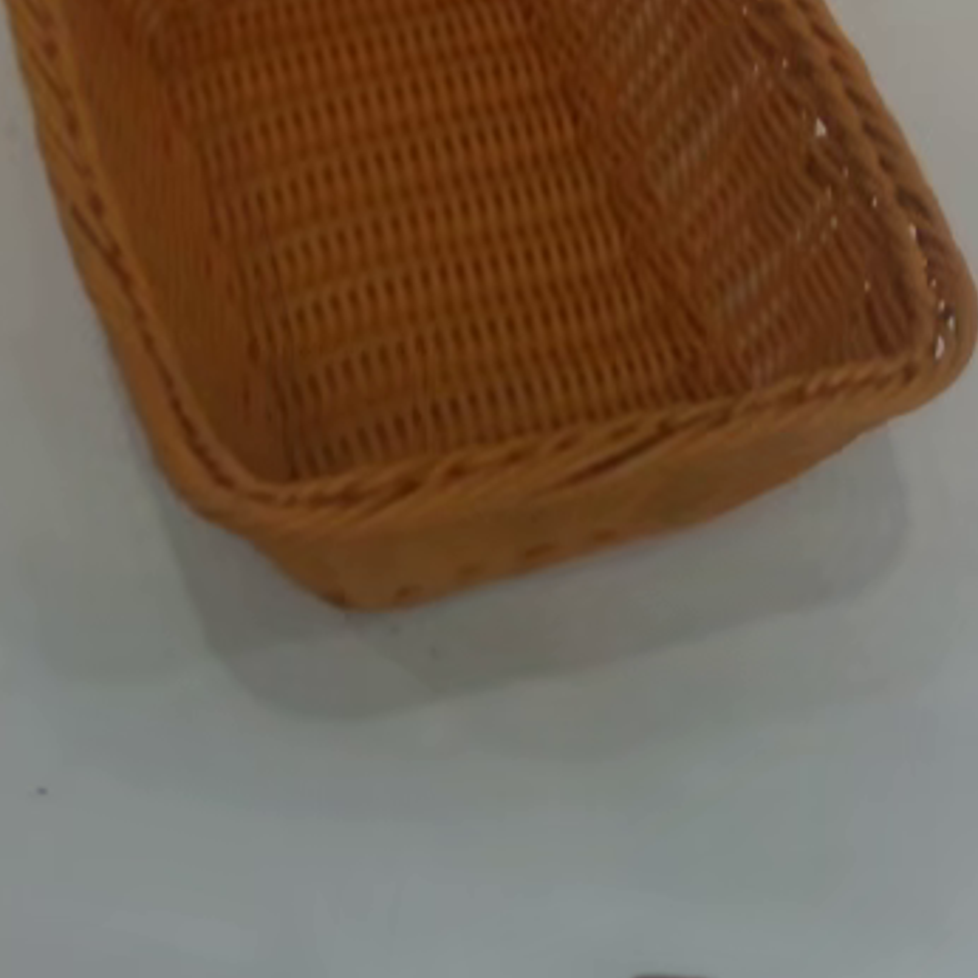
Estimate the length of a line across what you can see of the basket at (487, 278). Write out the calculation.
Actual size: about 21.1 cm
Edges: (91, 293), (973, 293)
Apparent size = 973 - 91 = 882 px
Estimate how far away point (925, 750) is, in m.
0.47
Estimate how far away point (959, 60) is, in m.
0.58
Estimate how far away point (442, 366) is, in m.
0.51
